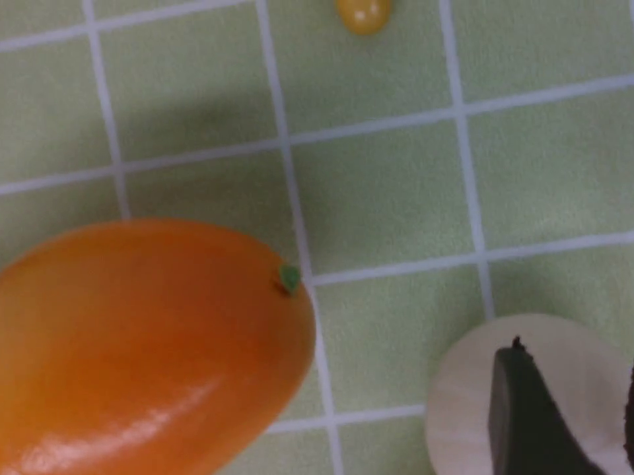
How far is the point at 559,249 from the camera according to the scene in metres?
0.160

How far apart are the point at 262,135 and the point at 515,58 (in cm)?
7.2

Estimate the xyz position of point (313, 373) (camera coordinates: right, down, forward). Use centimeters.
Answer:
(-0.1, 3.9, 17.1)

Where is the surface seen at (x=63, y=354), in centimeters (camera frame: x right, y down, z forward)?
(-5.0, 2.3, 12.0)

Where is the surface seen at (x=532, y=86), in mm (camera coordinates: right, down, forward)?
(58, -40, 159)

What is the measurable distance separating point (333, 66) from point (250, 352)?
0.276ft

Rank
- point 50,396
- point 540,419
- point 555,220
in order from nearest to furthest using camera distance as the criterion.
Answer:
point 540,419 < point 50,396 < point 555,220

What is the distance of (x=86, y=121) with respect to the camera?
0.177 metres

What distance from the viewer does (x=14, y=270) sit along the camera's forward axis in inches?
5.17

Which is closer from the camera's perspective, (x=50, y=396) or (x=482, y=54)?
(x=50, y=396)

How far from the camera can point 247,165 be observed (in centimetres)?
17.2

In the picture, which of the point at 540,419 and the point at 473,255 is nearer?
the point at 540,419

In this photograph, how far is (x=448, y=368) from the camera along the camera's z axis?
162mm

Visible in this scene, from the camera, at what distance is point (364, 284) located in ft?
0.552

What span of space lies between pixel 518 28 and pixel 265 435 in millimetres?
133

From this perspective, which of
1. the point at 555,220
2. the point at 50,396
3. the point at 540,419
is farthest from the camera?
the point at 555,220

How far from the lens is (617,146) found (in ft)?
0.512

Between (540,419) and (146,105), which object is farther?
(146,105)

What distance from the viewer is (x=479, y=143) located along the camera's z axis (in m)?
0.162

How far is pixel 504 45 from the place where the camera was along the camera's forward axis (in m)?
0.160

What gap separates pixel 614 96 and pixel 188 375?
127 mm

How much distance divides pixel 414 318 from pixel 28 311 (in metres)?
0.096

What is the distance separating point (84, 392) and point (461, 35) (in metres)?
0.127
